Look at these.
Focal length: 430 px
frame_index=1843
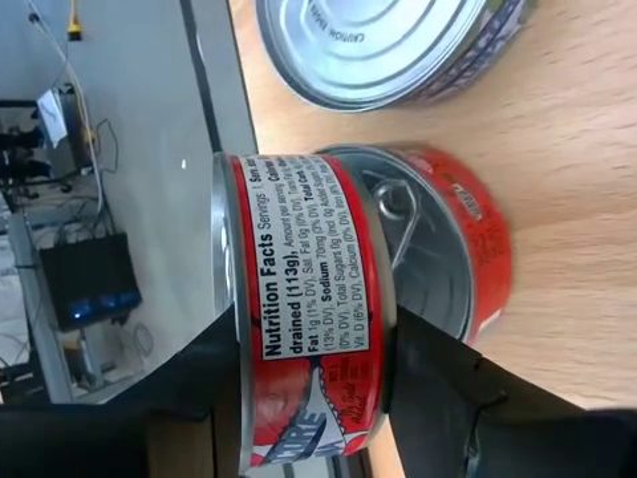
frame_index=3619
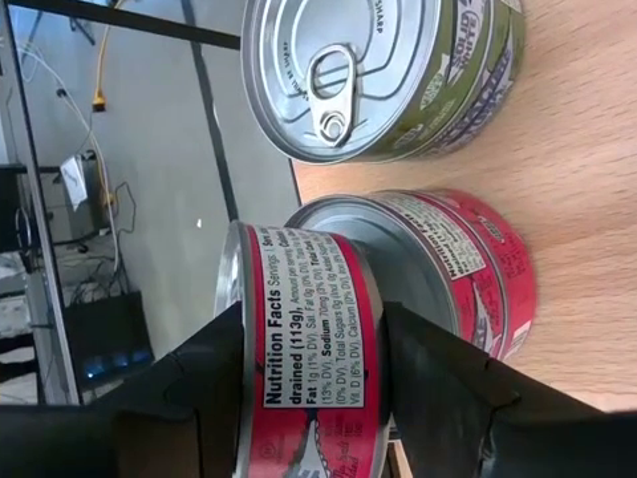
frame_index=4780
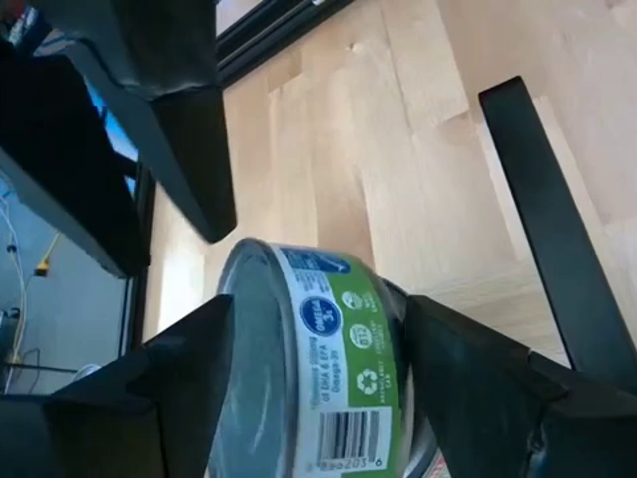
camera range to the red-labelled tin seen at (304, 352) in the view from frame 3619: 0.088 m.
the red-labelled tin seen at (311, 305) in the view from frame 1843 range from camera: 0.084 m.
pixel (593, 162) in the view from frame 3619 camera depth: 0.153 m.
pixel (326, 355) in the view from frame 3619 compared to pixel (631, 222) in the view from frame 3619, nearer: Pixel (326, 355) in the view from frame 3619.
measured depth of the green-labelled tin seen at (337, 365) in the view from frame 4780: 0.096 m.
